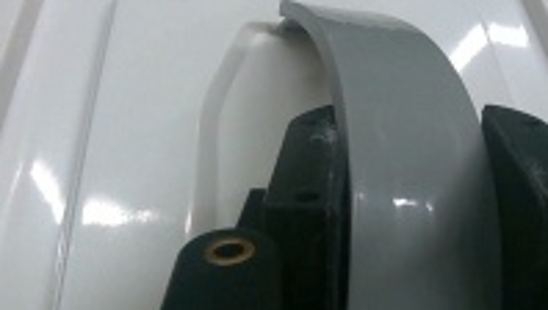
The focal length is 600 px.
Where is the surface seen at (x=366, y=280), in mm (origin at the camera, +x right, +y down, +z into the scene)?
(12, 17, 79)

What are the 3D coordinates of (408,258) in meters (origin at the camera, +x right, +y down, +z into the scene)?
(0.018, 0.014, 0.081)

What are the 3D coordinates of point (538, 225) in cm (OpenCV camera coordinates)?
(3.4, 0.9, 7.3)

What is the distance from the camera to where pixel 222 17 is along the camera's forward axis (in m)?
0.170

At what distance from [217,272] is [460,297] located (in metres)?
0.035

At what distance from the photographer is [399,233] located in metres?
0.081

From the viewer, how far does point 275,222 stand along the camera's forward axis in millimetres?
78

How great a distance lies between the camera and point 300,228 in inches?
3.07

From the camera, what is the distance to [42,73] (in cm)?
14.8

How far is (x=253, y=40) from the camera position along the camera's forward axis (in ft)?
0.544

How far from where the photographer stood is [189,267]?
71 millimetres

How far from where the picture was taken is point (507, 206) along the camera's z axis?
83 mm

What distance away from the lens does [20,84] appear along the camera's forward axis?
0.469 feet
